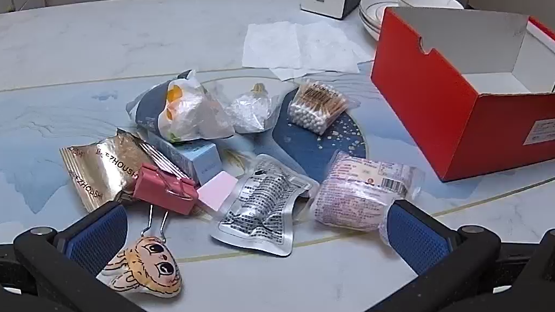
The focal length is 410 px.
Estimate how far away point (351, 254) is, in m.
0.32
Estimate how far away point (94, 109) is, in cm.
46.7
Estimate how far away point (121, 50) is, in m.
0.59
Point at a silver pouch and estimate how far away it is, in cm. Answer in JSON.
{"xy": [262, 204], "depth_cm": 33.8}
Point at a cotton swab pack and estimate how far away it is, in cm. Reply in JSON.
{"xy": [315, 107], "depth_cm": 44.9}
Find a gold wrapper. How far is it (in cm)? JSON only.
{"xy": [99, 171], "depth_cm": 33.2}
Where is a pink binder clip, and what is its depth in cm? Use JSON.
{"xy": [166, 188], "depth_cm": 32.4}
